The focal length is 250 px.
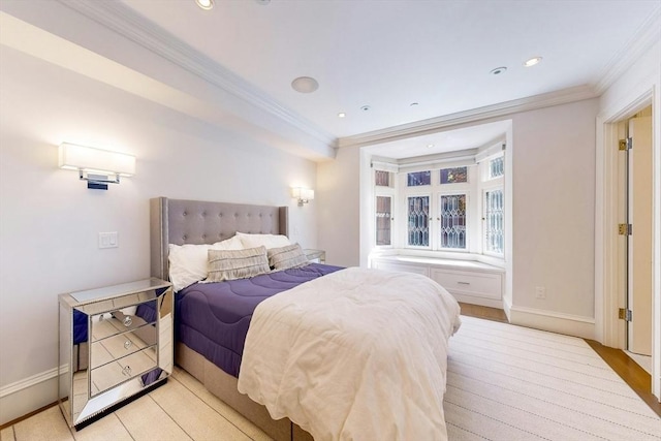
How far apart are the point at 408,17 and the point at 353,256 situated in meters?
3.10

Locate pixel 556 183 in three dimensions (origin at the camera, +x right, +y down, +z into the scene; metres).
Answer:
(2.51, -0.41, 2.75)

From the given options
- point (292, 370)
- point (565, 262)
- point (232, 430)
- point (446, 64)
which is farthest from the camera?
point (565, 262)

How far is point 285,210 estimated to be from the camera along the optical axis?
358 cm

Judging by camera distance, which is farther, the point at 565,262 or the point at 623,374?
the point at 565,262

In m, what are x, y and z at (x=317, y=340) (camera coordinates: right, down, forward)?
(-0.06, 0.58, 1.19)

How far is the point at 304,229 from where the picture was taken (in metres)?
4.15

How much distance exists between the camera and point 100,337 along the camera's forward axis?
1.55m

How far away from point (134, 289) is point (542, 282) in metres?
3.98

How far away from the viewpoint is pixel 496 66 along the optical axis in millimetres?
2234

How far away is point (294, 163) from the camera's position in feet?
13.0

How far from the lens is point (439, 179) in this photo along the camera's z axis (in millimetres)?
4609

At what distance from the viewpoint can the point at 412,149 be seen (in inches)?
167

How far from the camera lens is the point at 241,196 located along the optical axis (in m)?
3.13

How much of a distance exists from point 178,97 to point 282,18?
118 centimetres

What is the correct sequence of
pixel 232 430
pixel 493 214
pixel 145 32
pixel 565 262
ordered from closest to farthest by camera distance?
pixel 232 430 → pixel 145 32 → pixel 565 262 → pixel 493 214

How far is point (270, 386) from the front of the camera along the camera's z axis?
1.26 m

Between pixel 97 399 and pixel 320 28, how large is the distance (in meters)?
2.87

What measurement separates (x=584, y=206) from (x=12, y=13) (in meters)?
4.71

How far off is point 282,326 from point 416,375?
2.27 ft

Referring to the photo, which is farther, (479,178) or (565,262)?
(479,178)

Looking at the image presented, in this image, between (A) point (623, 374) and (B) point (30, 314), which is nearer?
(B) point (30, 314)

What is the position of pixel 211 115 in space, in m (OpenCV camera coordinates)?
(-1.22, -1.08, 2.53)
